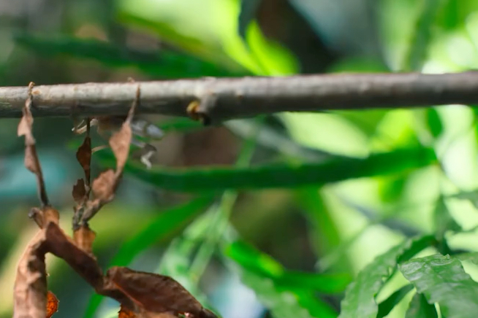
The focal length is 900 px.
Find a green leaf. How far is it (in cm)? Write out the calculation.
Location: (282, 171)
Endpoints: (98, 153), (434, 160)
Size in the image = √((434 − 98)² + (160 − 153)²) = 336 px
Actual size ≈ 13.0 cm
Depth = focal length × actual size / size in the image = 900 × 13.0 / 336 = 34.8 cm
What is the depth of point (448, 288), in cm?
22.7
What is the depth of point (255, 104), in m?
0.204
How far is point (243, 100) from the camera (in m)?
0.204
